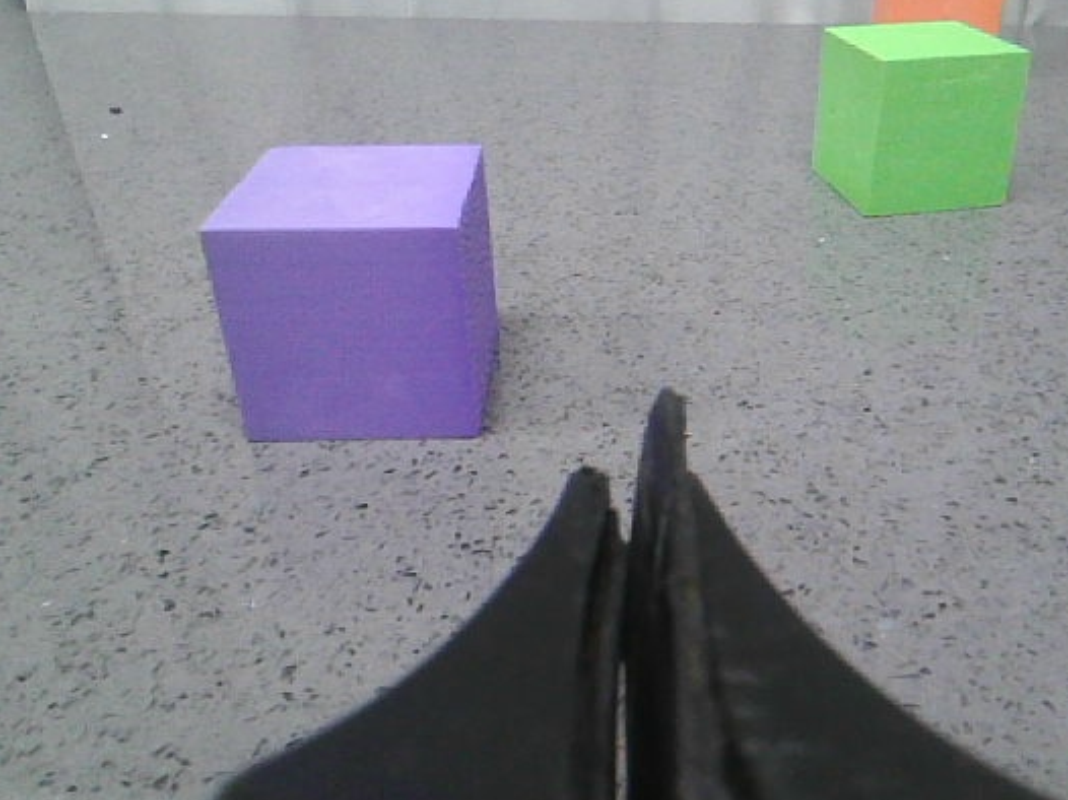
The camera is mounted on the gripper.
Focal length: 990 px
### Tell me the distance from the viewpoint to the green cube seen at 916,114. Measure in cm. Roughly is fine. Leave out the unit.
38

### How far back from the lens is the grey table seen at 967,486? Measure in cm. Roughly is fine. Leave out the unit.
24

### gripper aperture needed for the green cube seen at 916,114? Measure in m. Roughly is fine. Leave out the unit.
0.08

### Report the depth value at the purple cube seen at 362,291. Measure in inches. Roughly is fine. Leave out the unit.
9

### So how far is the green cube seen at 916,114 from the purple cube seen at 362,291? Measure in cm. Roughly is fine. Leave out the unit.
23

